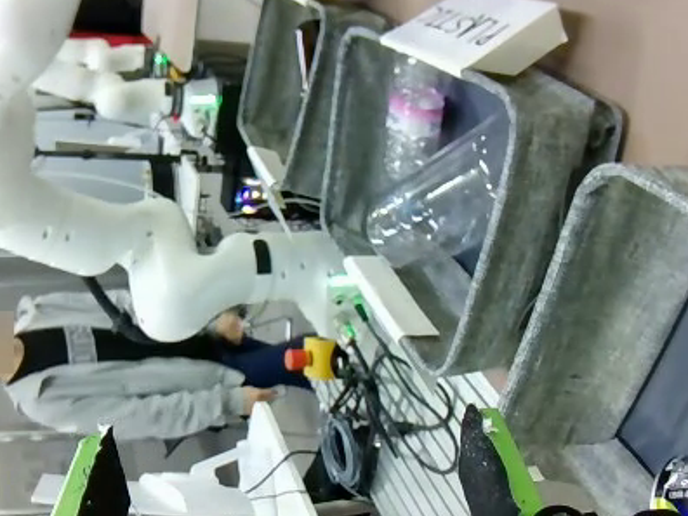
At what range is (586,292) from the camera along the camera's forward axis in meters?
0.369

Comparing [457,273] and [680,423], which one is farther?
[457,273]

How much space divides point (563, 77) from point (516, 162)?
13.2 cm

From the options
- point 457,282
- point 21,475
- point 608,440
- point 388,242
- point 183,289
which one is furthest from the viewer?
point 21,475

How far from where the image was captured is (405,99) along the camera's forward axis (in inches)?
22.65

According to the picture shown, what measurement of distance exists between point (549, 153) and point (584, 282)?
86mm

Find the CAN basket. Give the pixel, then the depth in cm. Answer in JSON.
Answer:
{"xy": [586, 315], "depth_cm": 37.9}

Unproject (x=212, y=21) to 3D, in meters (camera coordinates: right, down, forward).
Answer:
(-0.525, -0.992, 2.469)

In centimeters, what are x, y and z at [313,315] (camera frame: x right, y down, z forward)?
(-5.0, 9.5, 104.9)

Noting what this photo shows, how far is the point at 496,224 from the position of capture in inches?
15.72

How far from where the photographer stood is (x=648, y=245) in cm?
35.7

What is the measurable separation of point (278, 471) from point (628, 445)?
2.788 feet

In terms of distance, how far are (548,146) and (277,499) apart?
94.2 cm

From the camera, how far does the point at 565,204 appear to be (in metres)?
0.417

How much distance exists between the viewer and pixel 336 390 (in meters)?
1.122

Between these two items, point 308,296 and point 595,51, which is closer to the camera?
point 595,51

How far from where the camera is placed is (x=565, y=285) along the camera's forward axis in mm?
352

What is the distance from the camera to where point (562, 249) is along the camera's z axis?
1.110 ft
